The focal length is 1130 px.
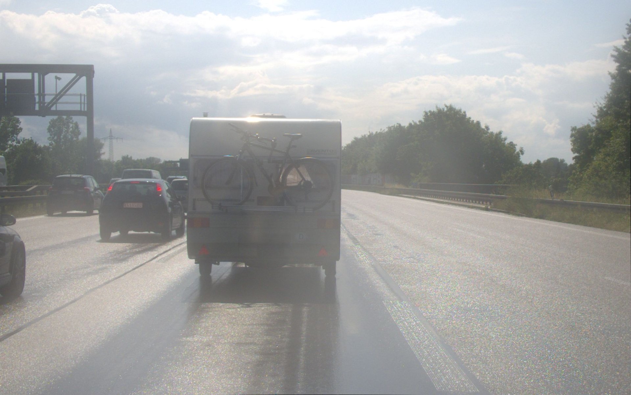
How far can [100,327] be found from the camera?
11.3 m

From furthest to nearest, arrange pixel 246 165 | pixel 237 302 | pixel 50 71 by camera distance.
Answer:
pixel 50 71 → pixel 246 165 → pixel 237 302

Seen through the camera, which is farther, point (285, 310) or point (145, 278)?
point (145, 278)

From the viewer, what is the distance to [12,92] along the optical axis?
65.9m

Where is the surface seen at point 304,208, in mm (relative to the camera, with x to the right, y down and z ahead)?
(-115, 201, 15003)

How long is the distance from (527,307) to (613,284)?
3693 millimetres

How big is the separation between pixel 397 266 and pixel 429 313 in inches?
266

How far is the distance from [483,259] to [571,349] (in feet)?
36.2

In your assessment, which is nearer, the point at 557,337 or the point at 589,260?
the point at 557,337

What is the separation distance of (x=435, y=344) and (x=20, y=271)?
5.72 m

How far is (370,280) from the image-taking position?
54.2 feet

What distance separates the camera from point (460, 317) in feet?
40.3

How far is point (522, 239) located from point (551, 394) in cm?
2072

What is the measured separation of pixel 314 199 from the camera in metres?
15.4

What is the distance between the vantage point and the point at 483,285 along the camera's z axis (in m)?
16.2

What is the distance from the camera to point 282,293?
610 inches

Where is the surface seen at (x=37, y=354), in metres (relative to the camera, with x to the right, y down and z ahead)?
(-2.37, 1.36, 9.65)

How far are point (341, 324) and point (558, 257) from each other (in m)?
7.94

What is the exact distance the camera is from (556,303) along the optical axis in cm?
1375

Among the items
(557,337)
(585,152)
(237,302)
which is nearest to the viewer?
(557,337)

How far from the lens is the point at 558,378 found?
8887 mm

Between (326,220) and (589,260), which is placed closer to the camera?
(326,220)

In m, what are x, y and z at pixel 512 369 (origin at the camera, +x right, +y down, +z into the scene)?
(1.60, 1.40, 9.04)
